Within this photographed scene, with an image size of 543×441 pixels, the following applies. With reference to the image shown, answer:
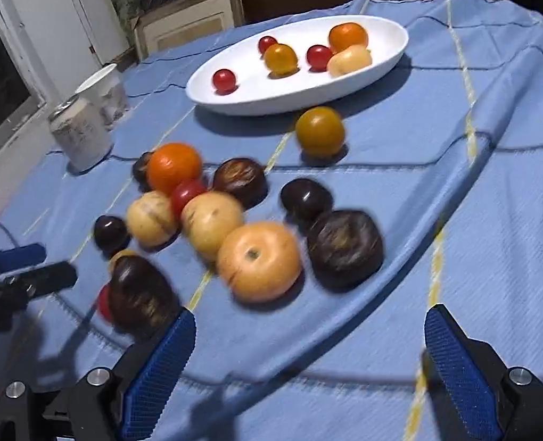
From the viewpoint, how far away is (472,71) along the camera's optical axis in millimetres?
269

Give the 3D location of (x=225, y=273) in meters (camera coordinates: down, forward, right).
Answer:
(0.027, 0.165, -0.024)

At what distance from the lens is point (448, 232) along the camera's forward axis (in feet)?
0.535

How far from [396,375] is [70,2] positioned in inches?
70.61

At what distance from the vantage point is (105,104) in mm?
418

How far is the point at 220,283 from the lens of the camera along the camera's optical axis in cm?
19.4

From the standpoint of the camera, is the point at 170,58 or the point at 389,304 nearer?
the point at 389,304

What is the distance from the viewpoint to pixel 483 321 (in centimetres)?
12.4

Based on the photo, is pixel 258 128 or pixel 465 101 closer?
pixel 465 101

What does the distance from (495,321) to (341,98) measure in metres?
0.240

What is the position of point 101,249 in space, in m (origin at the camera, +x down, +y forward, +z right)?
(0.023, 0.241, -0.139)

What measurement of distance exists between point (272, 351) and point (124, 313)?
8.3 cm

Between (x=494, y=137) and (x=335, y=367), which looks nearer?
(x=335, y=367)

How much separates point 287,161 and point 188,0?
1.449 meters

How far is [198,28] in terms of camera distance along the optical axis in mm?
1292

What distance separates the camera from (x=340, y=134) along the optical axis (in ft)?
0.732

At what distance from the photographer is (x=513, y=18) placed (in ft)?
1.097

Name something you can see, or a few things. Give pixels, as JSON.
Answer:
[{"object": "dark fruit", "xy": [142, 168]}]
